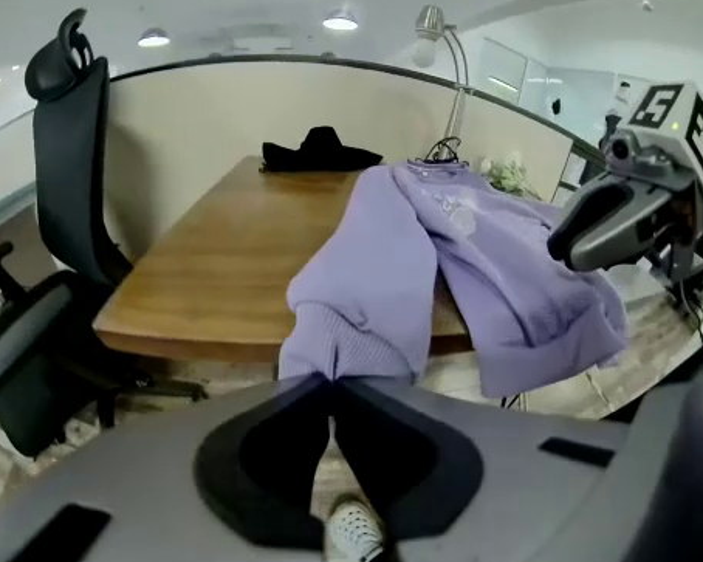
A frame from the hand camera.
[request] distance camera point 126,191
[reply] ~52.4 centimeters
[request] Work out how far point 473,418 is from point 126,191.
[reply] ~95.2 centimeters
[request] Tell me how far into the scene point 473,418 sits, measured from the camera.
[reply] ~6.5 centimeters
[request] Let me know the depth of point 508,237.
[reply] ~25.2 centimeters
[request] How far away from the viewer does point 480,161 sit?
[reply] ~61.9 centimeters
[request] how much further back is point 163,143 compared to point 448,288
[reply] ~26.6 centimeters
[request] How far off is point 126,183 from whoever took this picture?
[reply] ~50.9 centimeters
